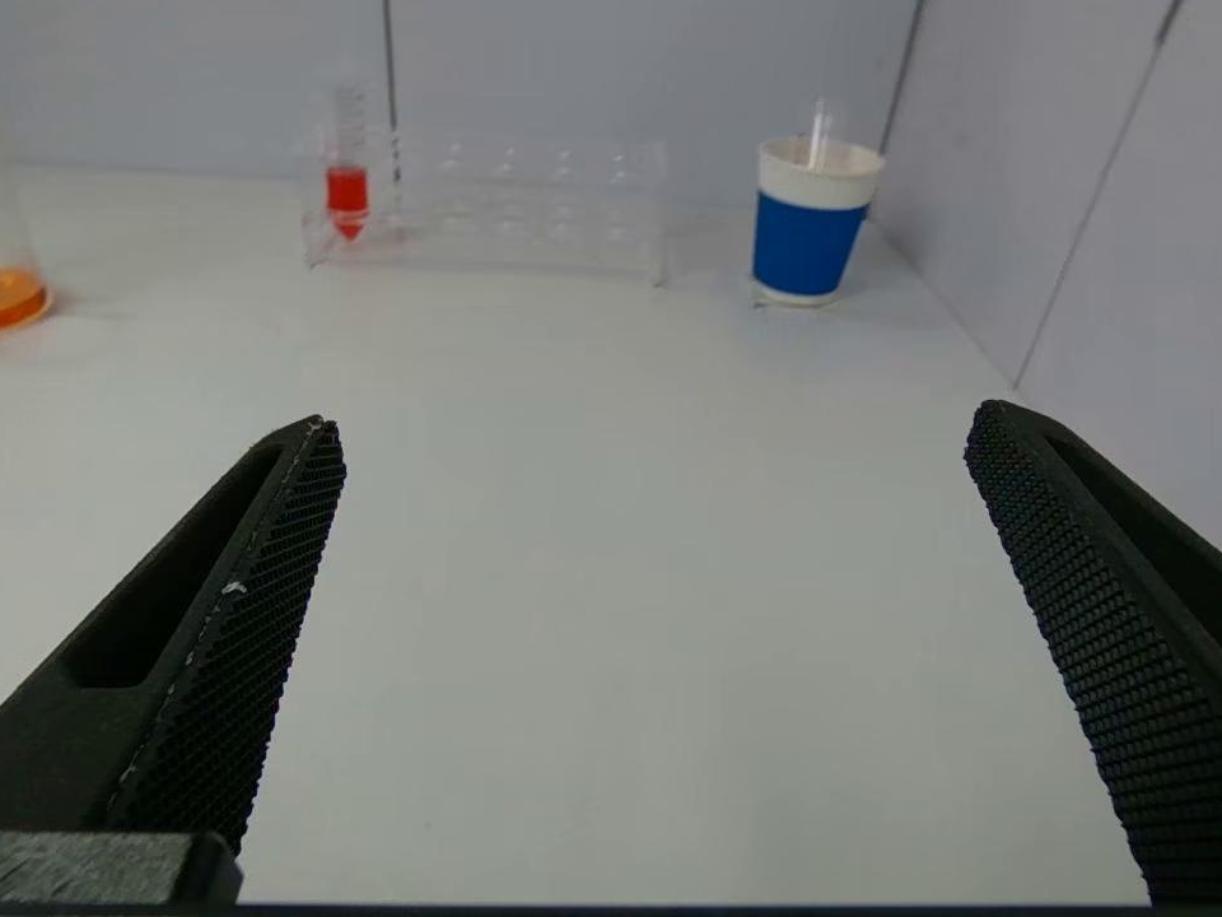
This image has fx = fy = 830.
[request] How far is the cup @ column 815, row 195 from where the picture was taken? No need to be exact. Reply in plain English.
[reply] Measured from the camera, the cup @ column 815, row 195 is 49 centimetres away.
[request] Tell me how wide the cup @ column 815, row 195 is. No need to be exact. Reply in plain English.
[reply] The breadth of the cup @ column 815, row 195 is about 6 centimetres.
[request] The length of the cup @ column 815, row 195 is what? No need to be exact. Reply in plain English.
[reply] At full length, the cup @ column 815, row 195 measures close to 10 centimetres.
